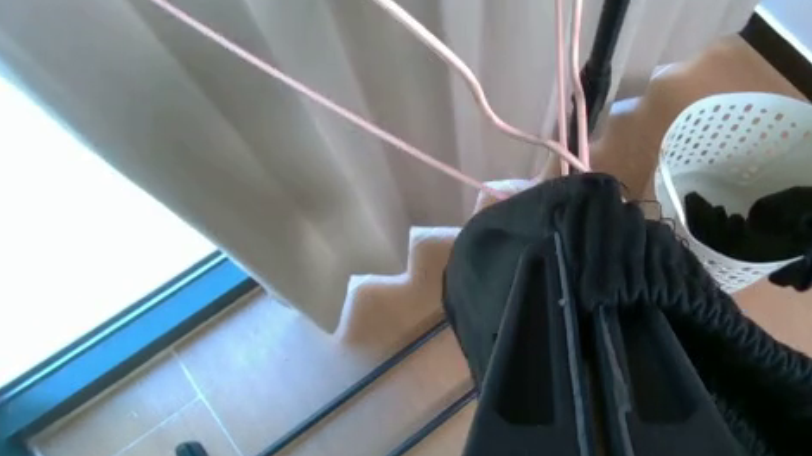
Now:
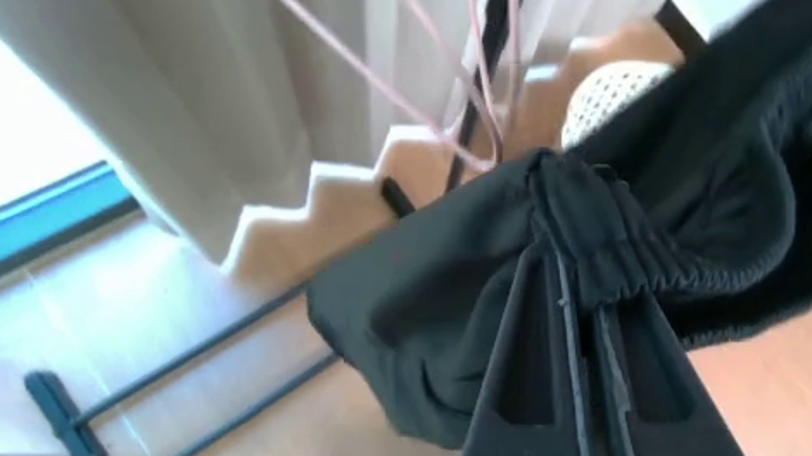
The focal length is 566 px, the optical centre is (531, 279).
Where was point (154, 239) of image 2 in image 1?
[274, 312]
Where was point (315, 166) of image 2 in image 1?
[412, 231]
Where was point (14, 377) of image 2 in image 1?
[167, 448]
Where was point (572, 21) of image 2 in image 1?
[654, 49]
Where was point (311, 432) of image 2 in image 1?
out of view
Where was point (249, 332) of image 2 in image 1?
[363, 395]
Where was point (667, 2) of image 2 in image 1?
[753, 17]
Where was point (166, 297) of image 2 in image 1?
[288, 366]
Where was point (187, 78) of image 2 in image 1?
[294, 177]
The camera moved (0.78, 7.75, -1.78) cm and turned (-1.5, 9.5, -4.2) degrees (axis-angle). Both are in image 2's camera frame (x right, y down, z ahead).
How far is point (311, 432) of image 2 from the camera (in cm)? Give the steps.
Same point in image 1: out of view, so can't triangulate
Depth ≈ 115.9 cm
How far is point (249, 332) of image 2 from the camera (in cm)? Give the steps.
Same point in image 1: (363, 395)
Lens distortion: small
Corrected for the turn = (363, 395) rotated by (1.5, -9.5, 4.2) degrees = (247, 370)
Shift in y = 370 − 332 = 38 px
Pixels from centre = 370 − 279 = 91 px
Depth = (focal length × move down − pixels from centre × move ahead) / shift = (566 × 7.75 − 91 × (-1.78)) / 38 = (4386.5 − (-161.98)) / 38 = 4548.48 / 38 = 119.7 cm
